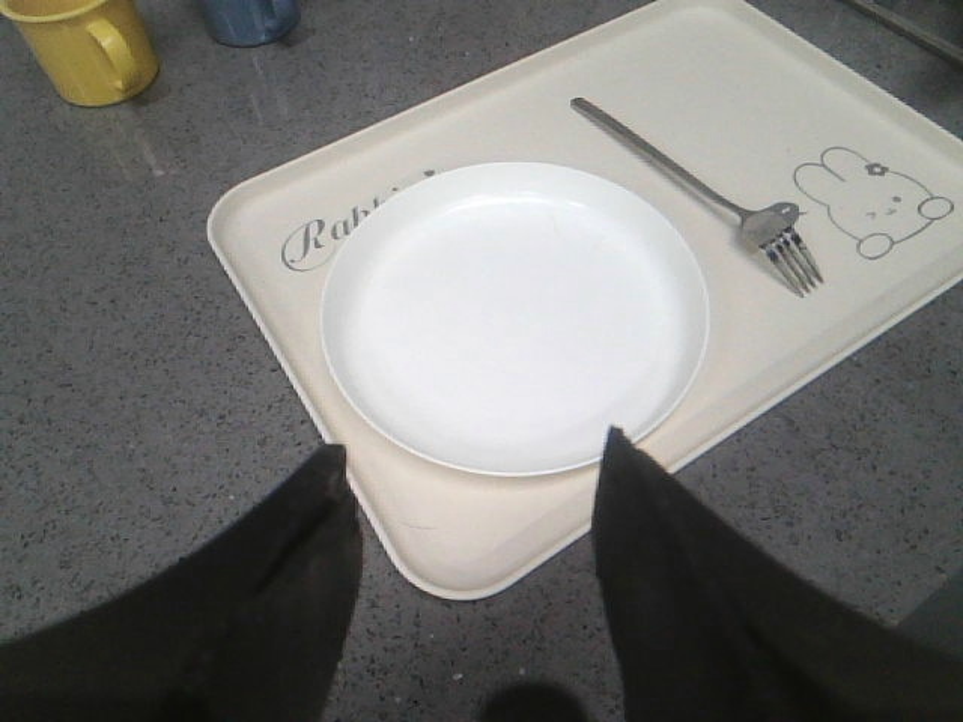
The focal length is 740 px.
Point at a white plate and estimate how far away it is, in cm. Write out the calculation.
Pixel: (516, 307)
Endpoints: (321, 318), (707, 318)
Apparent span = 707 - 321 = 386 px
Physical span ≈ 18.2 cm
Depth = focal length * physical span / apparent span = 740 * 18.2 / 386 = 34.9 cm
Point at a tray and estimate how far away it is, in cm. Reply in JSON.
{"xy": [754, 109], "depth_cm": 44.8}
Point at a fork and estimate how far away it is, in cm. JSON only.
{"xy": [768, 229], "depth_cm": 37.8}
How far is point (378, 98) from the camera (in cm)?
47.5
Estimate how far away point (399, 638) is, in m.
0.28
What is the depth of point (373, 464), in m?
0.33
